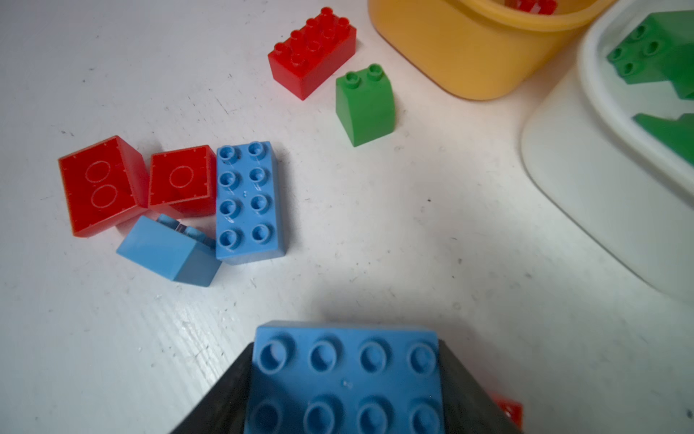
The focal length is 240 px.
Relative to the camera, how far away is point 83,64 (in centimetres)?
18.8

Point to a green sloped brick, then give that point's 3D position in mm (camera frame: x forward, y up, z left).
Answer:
(364, 105), at (154, 63, -12)

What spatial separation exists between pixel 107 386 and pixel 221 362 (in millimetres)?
55

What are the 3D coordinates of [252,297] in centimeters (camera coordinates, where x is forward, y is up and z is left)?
(13.7, -4.4, 5.3)

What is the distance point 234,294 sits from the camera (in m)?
0.137

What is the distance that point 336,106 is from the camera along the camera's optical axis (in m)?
0.172

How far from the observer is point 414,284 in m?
0.142

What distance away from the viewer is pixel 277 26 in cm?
21.0

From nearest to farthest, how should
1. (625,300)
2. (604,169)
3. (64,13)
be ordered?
(604,169)
(625,300)
(64,13)

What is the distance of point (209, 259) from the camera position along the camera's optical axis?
128 mm

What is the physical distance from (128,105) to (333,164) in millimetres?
156

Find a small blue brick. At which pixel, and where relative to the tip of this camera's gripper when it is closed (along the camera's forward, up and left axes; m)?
[169, 248], offset (0.018, 0.035, 0.081)

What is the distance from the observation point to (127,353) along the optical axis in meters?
0.125

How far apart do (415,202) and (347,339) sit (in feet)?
0.334

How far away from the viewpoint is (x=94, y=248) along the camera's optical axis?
142 millimetres

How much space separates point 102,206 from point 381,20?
21.8 centimetres

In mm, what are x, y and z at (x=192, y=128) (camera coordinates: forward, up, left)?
(173, 56, 109)

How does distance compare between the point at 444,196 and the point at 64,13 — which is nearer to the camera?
the point at 444,196

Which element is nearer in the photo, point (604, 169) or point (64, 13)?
point (604, 169)
